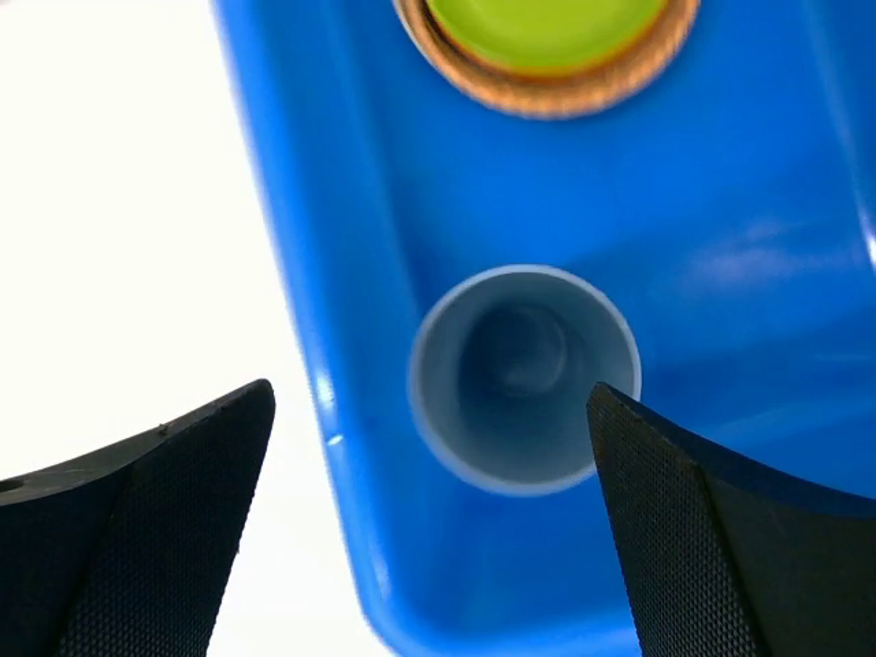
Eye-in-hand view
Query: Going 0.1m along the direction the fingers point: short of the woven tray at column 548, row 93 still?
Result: Yes
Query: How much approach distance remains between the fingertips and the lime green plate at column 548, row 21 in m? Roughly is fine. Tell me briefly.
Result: Estimated 0.26m.
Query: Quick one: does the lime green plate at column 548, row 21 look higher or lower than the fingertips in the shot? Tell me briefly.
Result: The lime green plate at column 548, row 21 is higher in the shot.
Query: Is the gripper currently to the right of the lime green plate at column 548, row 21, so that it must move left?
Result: No
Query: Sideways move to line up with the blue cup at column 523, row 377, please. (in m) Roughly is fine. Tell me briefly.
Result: Approximately 0.05m to the right.
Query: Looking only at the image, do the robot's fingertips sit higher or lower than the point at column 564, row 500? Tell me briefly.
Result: In the image, the robot's fingertips appear higher than the point at column 564, row 500.
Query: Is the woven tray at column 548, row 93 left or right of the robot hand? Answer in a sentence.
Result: For the woven tray at column 548, row 93, it's right.
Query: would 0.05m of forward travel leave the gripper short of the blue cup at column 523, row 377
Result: Yes
